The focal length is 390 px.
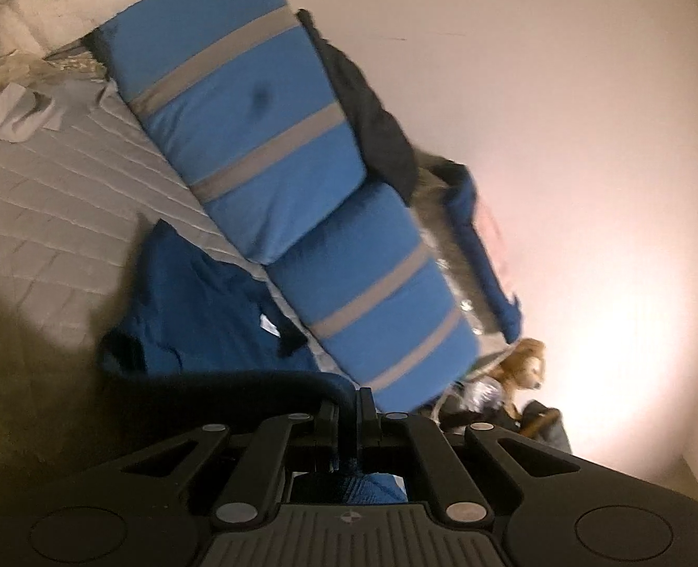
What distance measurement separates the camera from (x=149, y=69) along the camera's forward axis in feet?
1.604

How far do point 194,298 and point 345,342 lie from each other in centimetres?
44.7

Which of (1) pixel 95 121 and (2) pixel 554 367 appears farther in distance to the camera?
(2) pixel 554 367

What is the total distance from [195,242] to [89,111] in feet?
0.941

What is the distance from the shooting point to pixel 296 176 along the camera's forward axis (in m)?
0.686

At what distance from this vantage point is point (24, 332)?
0.238m

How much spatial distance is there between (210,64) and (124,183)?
23.8 cm

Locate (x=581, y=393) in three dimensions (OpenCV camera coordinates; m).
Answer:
(1.149, 0.526, 1.599)

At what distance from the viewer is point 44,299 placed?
0.273m

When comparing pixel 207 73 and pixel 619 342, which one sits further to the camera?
pixel 619 342

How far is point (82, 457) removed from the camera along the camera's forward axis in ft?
0.769

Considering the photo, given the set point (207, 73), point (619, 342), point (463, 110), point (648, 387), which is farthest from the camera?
point (648, 387)

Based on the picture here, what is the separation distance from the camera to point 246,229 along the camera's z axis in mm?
696

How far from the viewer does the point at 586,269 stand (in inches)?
49.44

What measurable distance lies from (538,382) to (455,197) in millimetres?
829

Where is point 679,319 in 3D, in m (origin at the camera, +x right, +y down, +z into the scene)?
(1.713, 0.150, 1.454)

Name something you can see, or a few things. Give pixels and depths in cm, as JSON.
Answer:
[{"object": "pale wall", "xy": [589, 169], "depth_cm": 108.1}, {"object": "blue garment", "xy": [208, 300], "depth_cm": 50.7}, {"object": "plush bear", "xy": [524, 368], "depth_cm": 127.7}]

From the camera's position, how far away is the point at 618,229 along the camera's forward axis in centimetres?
118.8
